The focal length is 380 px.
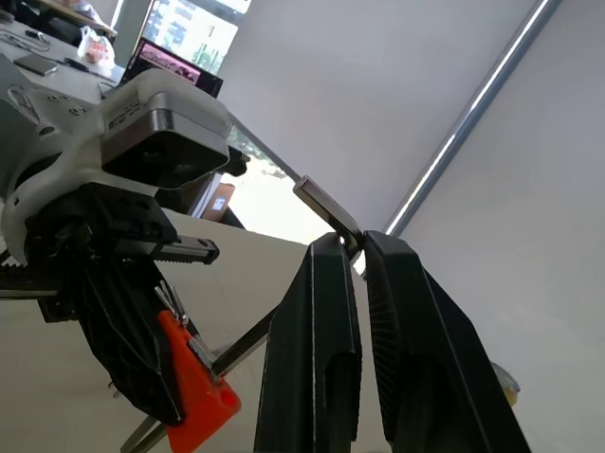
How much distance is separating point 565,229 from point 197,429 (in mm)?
871

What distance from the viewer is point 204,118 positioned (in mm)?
152

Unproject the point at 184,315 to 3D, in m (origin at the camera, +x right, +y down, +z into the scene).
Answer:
(-0.047, 0.035, 0.148)

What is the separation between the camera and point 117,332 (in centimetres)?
12.5

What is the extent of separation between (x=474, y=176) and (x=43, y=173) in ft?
2.98

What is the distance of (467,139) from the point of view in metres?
0.91

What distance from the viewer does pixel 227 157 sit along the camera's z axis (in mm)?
160

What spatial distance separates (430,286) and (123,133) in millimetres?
123

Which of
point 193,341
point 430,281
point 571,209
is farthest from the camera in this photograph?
point 571,209

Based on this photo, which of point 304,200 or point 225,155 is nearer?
point 304,200

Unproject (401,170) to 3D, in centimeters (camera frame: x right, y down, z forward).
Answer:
(26.0, -14.8, 98.2)

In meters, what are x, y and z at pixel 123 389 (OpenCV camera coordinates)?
(-0.060, 0.055, 0.124)

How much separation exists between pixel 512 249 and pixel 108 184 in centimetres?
86.4

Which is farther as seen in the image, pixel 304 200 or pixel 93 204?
pixel 93 204

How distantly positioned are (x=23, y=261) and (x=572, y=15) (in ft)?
3.57

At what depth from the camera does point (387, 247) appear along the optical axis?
0.08 metres

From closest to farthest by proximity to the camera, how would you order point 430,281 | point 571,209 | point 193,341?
point 430,281, point 193,341, point 571,209

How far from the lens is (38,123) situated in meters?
0.17

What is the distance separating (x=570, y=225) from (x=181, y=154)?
2.811 ft

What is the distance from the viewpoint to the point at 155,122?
13.5 centimetres

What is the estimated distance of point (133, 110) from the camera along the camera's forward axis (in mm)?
138

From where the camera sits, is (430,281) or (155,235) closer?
(430,281)

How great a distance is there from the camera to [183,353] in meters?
0.12
